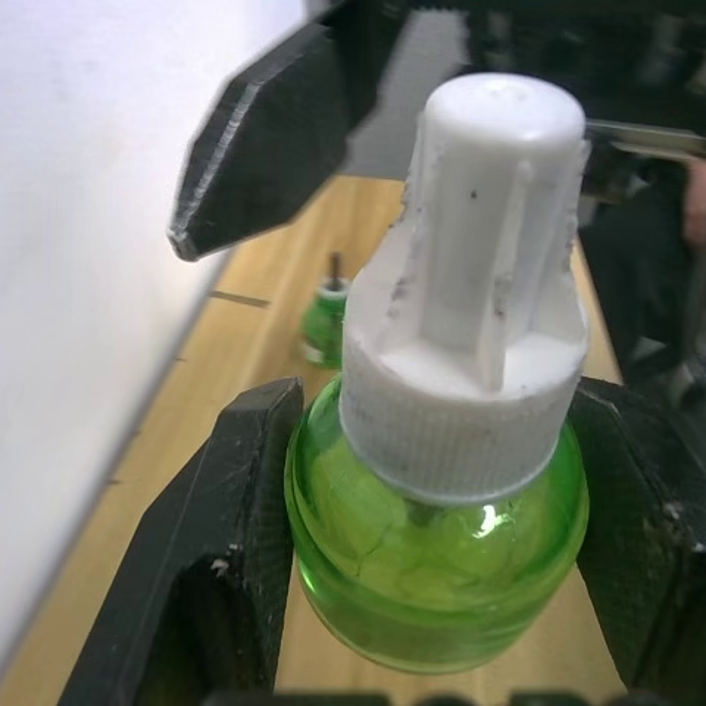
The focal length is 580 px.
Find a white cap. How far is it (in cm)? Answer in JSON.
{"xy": [466, 334], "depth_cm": 5.7}
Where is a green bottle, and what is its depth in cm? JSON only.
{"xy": [437, 496], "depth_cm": 6.4}
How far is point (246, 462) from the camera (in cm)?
6.8
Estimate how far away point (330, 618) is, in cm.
7.9
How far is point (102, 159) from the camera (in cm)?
28.4
